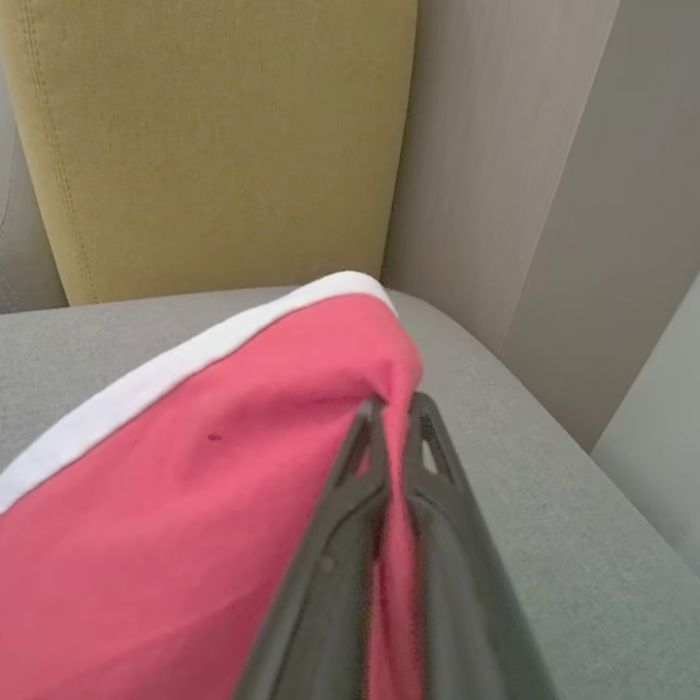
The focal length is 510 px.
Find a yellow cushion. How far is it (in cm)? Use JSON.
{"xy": [208, 72], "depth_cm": 34.8}
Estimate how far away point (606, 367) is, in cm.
49.2
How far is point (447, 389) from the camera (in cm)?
33.4
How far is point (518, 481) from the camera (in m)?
0.278
